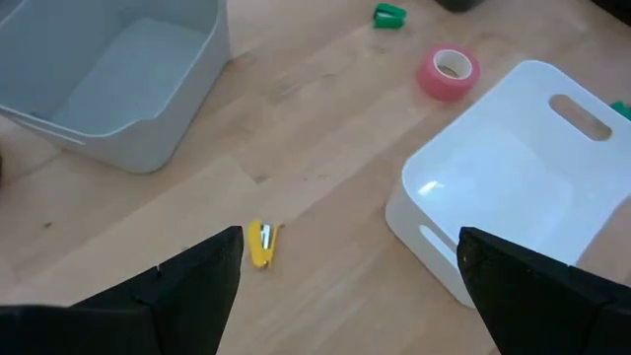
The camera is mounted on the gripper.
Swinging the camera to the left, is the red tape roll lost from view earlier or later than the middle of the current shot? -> earlier
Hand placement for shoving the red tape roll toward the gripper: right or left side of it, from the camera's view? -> right
